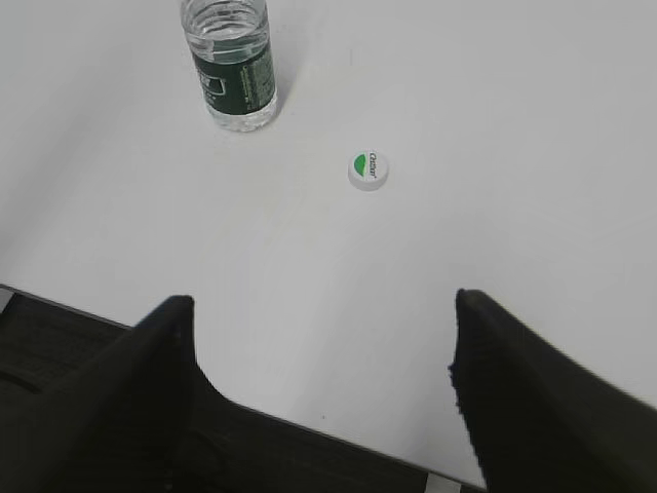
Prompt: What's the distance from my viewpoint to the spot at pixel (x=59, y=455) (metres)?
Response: 0.063 metres.

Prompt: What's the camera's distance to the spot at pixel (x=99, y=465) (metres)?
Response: 0.073 metres.

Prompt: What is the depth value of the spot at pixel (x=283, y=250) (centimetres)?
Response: 36.8 centimetres.

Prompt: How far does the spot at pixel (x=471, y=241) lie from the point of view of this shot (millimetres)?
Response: 373 millimetres.

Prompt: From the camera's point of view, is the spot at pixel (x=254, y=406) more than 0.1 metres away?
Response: Yes.

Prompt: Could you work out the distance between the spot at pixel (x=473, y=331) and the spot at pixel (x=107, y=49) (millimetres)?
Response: 461 millimetres.

